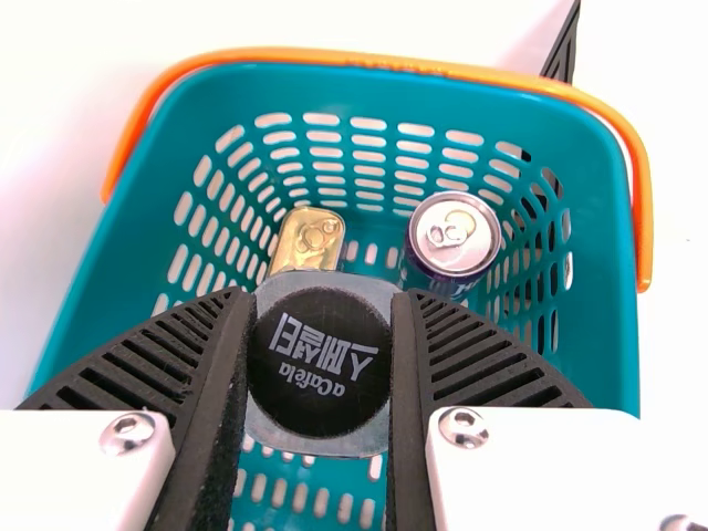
What's the camera's distance to the coffee bottle at (320, 358)? Roughly is fine.
~11 centimetres
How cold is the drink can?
I can't tell the can's temperature from the photo.
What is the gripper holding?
It is holding a clear container with a round black top that has white lettering on it.
In this picture, how far from the camera is the dark can at (455, 235)? Roughly is fine.
~26 centimetres
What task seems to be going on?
The gripper seems to be putting an item into a basket or taking one out of it.
